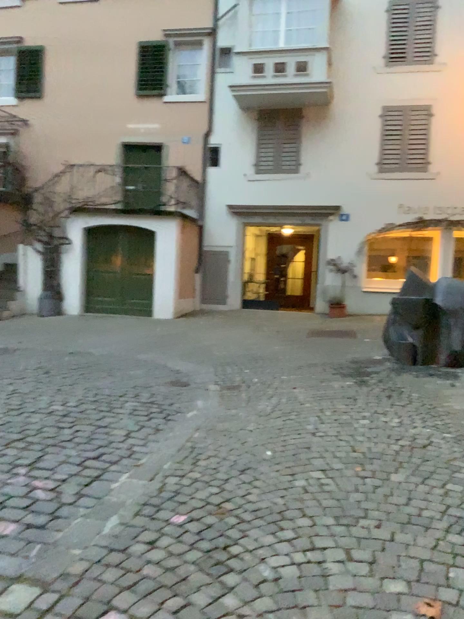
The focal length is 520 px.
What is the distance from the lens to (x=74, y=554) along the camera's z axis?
7.61ft

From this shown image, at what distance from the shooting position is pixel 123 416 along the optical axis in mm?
4398

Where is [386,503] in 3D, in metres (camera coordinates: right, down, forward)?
(0.86, 1.10, 2.84)

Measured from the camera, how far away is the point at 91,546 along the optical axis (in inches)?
93.7

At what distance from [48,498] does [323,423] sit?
2282 mm

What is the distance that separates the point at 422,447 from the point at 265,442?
113 centimetres

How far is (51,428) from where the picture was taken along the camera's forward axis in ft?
13.0

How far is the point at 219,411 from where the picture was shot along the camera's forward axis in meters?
4.65

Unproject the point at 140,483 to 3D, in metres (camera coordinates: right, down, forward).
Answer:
(-0.54, 1.07, 3.07)

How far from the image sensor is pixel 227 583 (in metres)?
2.10

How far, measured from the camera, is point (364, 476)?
10.5 feet

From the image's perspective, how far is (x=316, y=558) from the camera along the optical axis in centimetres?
228

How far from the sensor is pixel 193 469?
10.9 feet

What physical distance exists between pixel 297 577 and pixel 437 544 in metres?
0.75

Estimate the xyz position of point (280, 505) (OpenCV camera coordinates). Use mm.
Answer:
(268, 1103, 2812)
